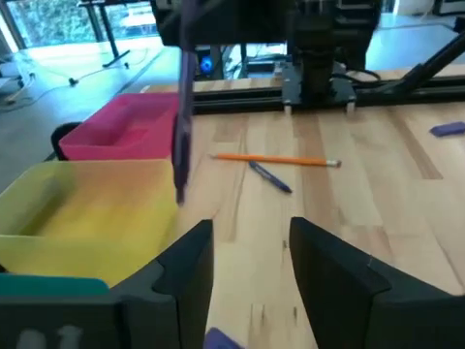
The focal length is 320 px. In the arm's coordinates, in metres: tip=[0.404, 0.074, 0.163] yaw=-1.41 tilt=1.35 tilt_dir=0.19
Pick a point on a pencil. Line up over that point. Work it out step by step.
Pencil: at (305, 161)
Spot straight below the gripper: below the picture
Error right in the picture: about 0.087 m
Error up in the picture: about 0.295 m
Picture right, in the arm's axes = (cos(yaw), sin(yaw)) = (cos(-1.41), sin(-1.41)) = (0.160, -0.987)
Picture up, in the arm's axes = (-sin(yaw), cos(yaw)) = (0.987, 0.160)
Move = error right * picture right + error up * picture up = 0.087 * (0.160, -0.987) + 0.295 * (0.987, 0.160) = (0.305, -0.039) m
New position = tip + move = (0.404, 0.074) + (0.305, -0.039) = (0.709, 0.035) m
Length of the move = sqrt(0.305^2 + (-0.039)^2) = 0.307 m
Lined up before moving (within 0.02 m)? 0.307 >= 0.02, so no
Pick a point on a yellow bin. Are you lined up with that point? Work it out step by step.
Yellow bin: at (78, 221)
Spot straight below the gripper: below the picture
Error right in the picture: about -0.210 m
Error up in the picture: about 0.217 m
Picture right, in the arm's axes = (cos(yaw), sin(yaw)) = (cos(-1.41), sin(-1.41)) = (0.160, -0.987)
Picture up, in the arm's axes = (-sin(yaw), cos(yaw)) = (0.987, 0.160)
Move = error right * picture right + error up * picture up = -0.210 * (0.160, -0.987) + 0.217 * (0.987, 0.160) = (0.181, 0.242) m
New position = tip + move = (0.404, 0.074) + (0.181, 0.242) = (0.585, 0.316) m
Length of the move = sqrt(0.181^2 + 0.242^2) = 0.302 m
Lined up (within 0.02 m)? 0.302 >= 0.02, so no
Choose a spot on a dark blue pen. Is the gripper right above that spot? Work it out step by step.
Dark blue pen: at (255, 166)
Spot straight below the gripper: below the picture
Error right in the picture: about 0.018 m
Error up in the picture: about 0.297 m
Picture right, in the arm's axes = (cos(yaw), sin(yaw)) = (cos(-1.41), sin(-1.41)) = (0.160, -0.987)
Picture up, in the arm's axes = (-sin(yaw), cos(yaw)) = (0.987, 0.160)
Move = error right * picture right + error up * picture up = 0.018 * (0.160, -0.987) + 0.297 * (0.987, 0.160) = (0.296, 0.030) m
New position = tip + move = (0.404, 0.074) + (0.296, 0.030) = (0.700, 0.104) m
Length of the move = sqrt(0.296^2 + 0.030^2) = 0.298 m
Lined up (within 0.02 m)? 0.298 >= 0.02, so no
